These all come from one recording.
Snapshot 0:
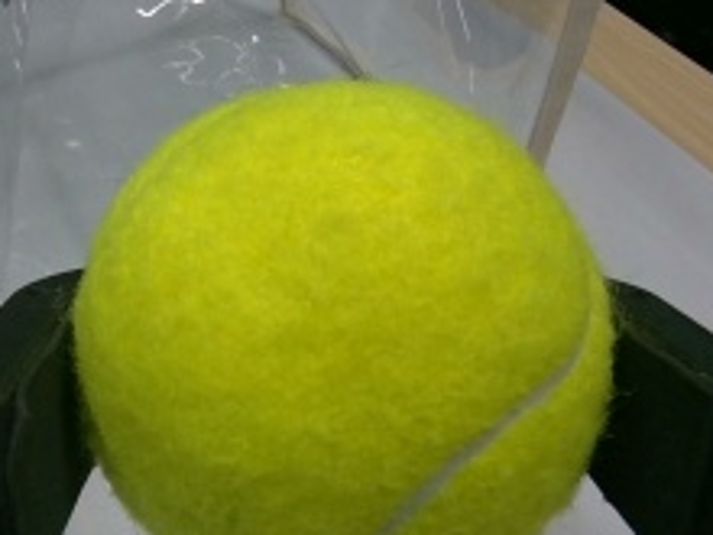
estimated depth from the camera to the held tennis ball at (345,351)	6.7 centimeters
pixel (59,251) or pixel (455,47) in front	pixel (59,251)
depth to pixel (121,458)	7.5 centimeters
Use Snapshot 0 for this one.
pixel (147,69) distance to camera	37.8 centimeters
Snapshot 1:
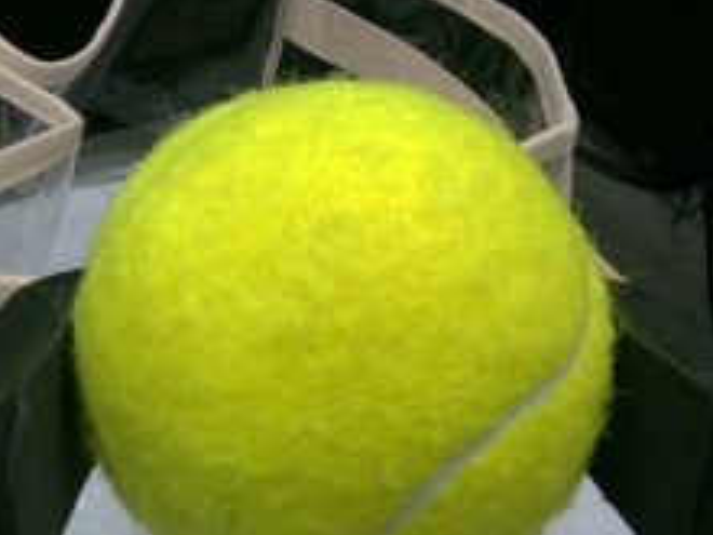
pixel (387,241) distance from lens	6.7 centimeters
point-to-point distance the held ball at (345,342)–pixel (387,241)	1.0 centimeters
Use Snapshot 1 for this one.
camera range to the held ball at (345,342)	6.6 centimeters
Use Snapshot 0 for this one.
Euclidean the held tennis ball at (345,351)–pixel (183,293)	1.7 centimeters
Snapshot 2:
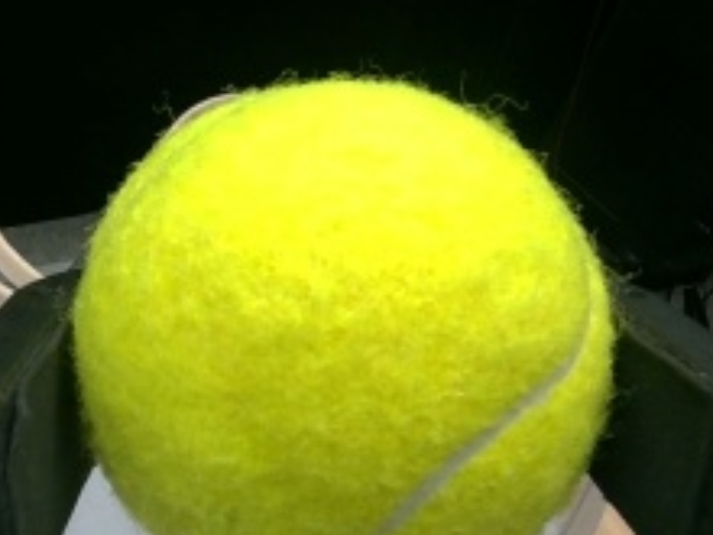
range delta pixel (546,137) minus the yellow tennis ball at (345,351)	145.0 centimeters
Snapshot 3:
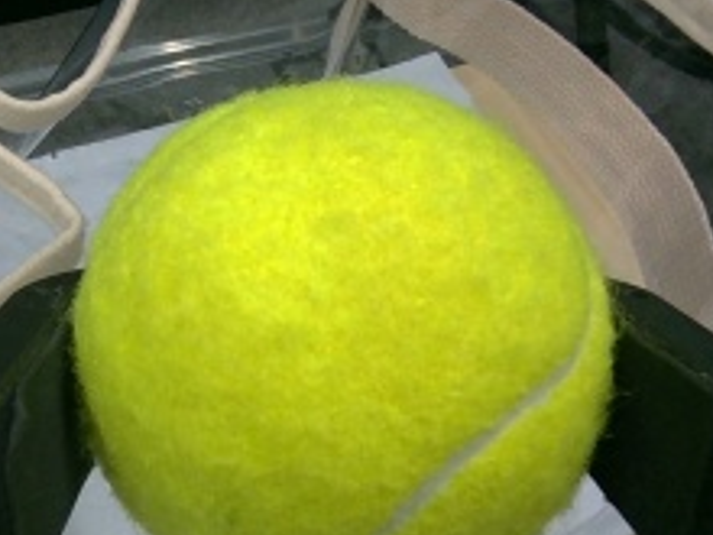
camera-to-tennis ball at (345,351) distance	6.6 centimeters
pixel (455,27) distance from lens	23.8 centimeters
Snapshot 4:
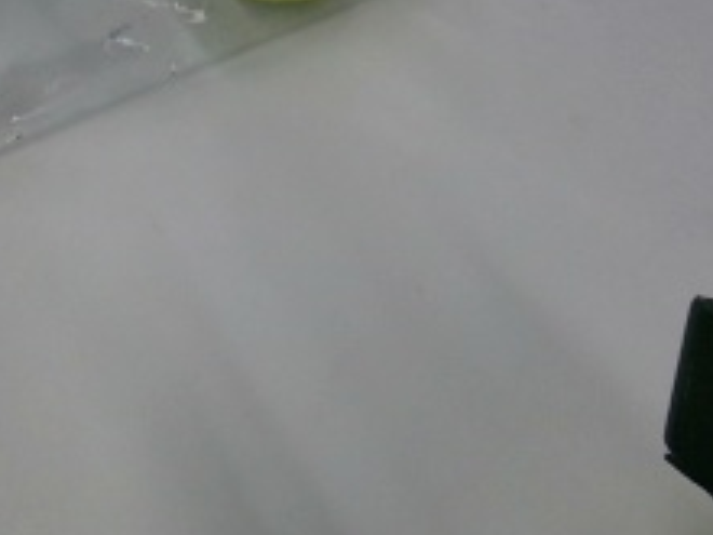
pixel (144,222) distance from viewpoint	23.7 centimeters
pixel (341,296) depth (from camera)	22.9 centimeters
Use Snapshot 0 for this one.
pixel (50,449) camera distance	7.3 centimeters
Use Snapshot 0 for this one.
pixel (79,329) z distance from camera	7.8 centimeters
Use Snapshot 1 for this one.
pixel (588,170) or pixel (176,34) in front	pixel (176,34)
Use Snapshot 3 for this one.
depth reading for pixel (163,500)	7.4 centimeters
